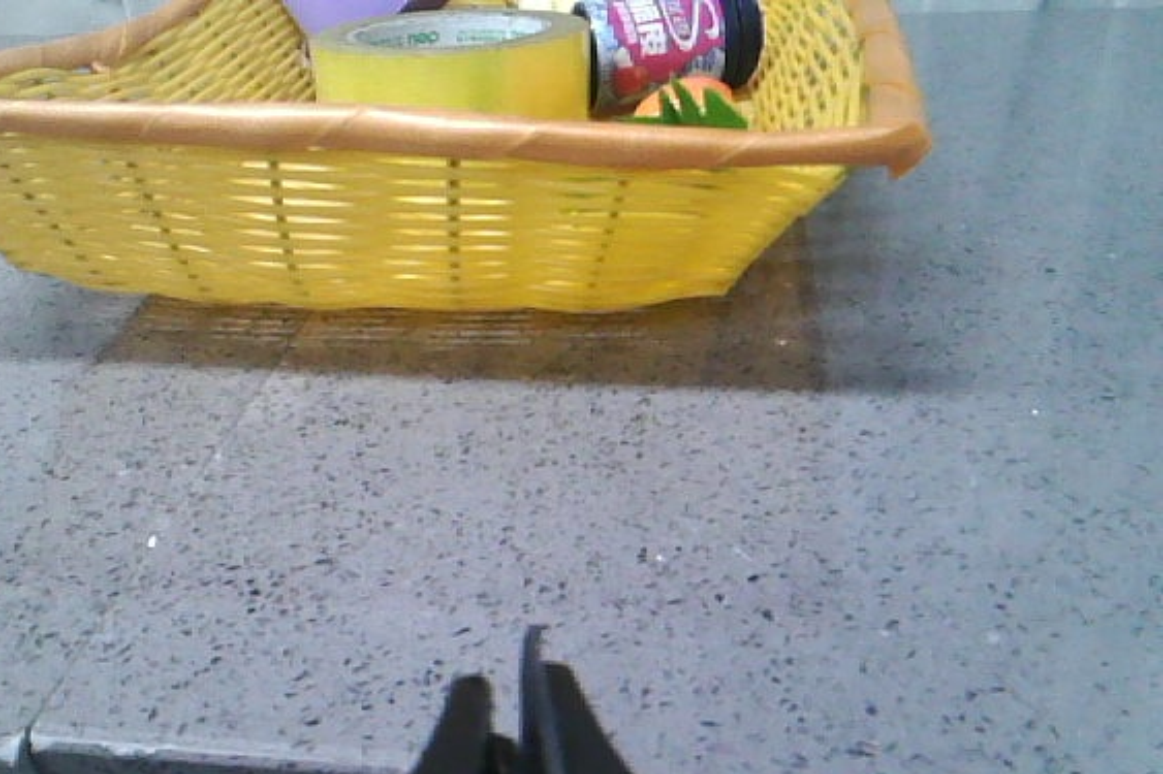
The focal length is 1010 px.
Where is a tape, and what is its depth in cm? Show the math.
Location: (451, 62)
Edge pixels: (312, 48), (590, 68)
Span in the image = √((590 - 312)² + (68 - 48)²) = 279 px
Real span ≈ 10.7 cm
Distance = focal length · real span / span in the image = 1010 · 10.7 / 279 = 38.7 cm
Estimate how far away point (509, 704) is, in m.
0.10
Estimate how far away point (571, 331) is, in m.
0.32
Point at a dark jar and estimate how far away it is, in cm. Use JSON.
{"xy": [668, 42], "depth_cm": 44.9}
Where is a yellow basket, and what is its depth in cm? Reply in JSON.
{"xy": [360, 197], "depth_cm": 26.5}
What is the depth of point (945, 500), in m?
0.24
